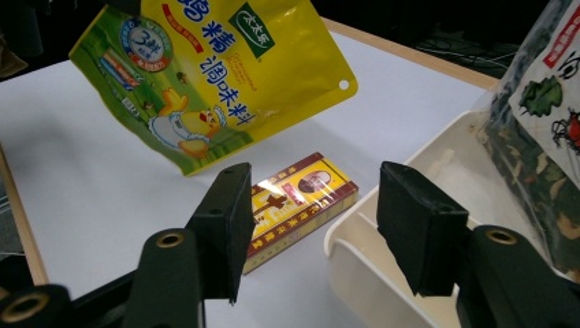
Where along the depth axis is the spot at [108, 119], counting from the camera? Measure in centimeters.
38.5 cm
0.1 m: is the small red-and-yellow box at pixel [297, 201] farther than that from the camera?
yes
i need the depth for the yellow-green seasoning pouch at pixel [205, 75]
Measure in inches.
9.2 in
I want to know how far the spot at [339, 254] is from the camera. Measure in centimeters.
16.7 cm
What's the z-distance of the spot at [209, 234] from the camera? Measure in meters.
0.068 m
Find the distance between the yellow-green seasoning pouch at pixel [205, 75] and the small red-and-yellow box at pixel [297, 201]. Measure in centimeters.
12.6 cm
